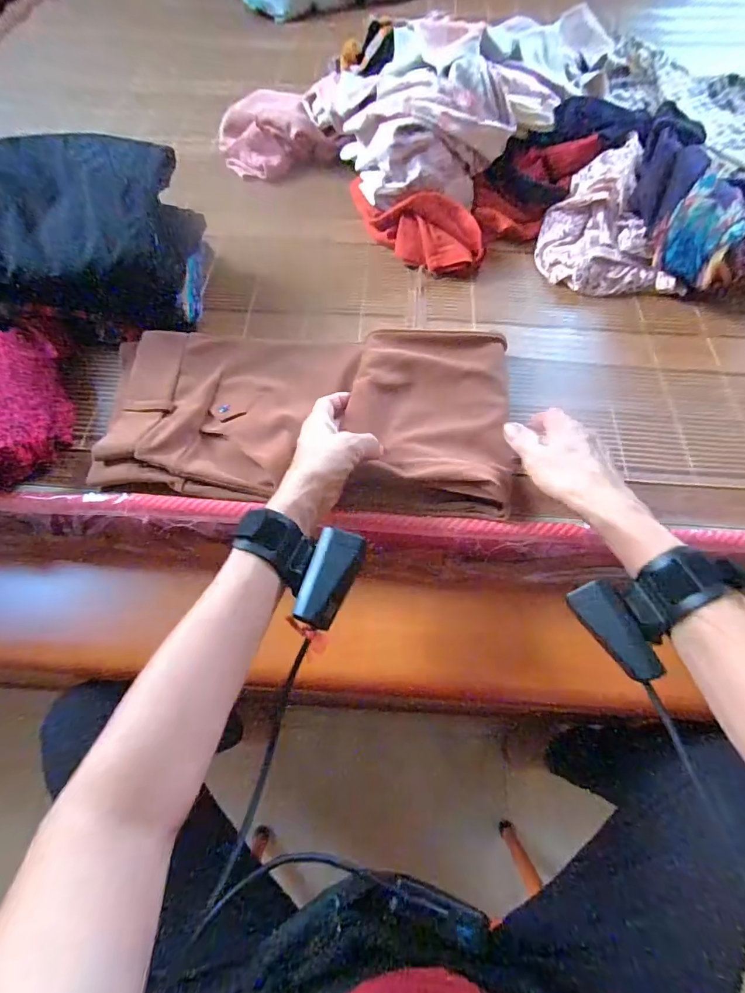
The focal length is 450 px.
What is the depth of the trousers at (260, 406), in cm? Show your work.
Endpoints: (93, 448), (513, 461)
Actual size ≈ 40.8 cm
Apparent size = √((513 − 93)² + (461 − 448)²) = 420 px
Distance from the camera = focal length × actual size ÷ apparent size = 450 × 40.8 ÷ 420 = 43.7 cm
